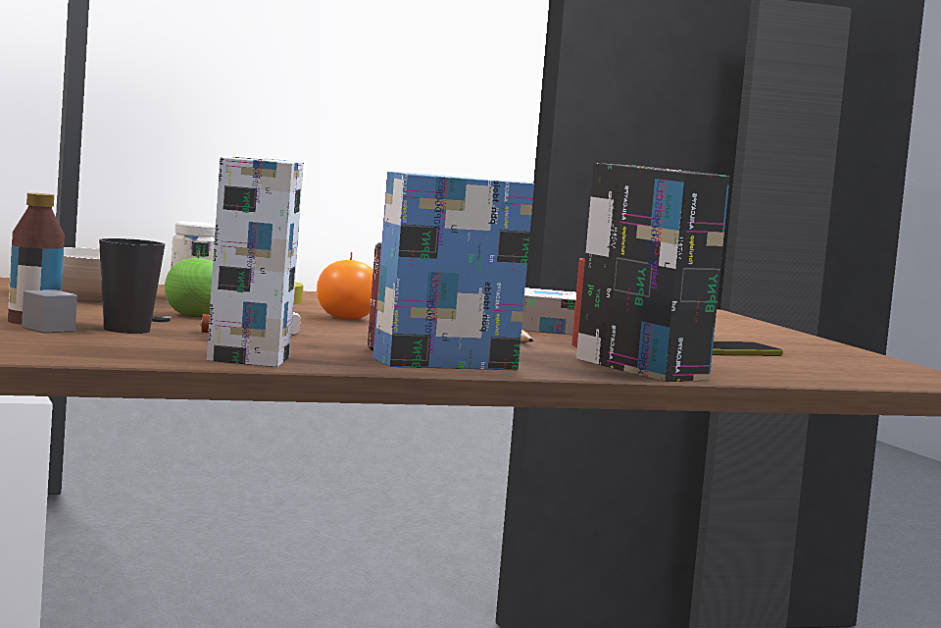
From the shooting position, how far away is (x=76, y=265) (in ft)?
7.107

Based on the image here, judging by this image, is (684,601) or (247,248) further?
(684,601)

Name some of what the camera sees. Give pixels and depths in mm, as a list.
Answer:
- box (452, 272): 1876 mm
- cube (49, 311): 1904 mm

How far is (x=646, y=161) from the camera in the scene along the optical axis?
3.585 m

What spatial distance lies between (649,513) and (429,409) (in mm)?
2661

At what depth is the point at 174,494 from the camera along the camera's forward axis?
465.1 centimetres

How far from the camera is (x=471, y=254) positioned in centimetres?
188.1

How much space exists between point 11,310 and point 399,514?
8.991 feet

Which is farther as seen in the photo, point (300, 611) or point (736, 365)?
point (300, 611)

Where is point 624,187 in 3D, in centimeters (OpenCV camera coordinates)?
(17.4, -14.2, 198.1)

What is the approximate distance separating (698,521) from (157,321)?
1924 millimetres

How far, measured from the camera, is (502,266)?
189.6 centimetres

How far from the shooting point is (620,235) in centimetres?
198.6

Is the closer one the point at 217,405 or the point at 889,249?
the point at 889,249

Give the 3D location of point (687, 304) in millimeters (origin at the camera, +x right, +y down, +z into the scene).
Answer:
(239, -10, 1927)

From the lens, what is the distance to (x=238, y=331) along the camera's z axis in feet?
5.893

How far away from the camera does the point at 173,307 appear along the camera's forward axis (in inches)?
83.99

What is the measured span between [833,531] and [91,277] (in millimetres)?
2172
